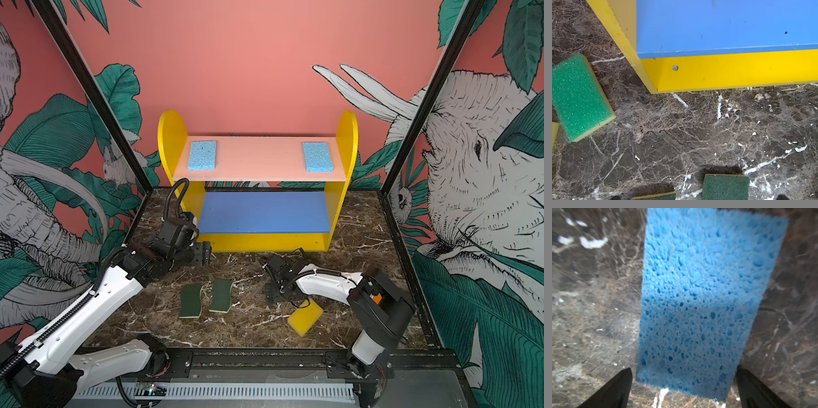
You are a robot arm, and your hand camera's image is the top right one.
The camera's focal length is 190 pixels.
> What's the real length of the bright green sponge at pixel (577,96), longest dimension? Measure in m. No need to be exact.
0.12 metres
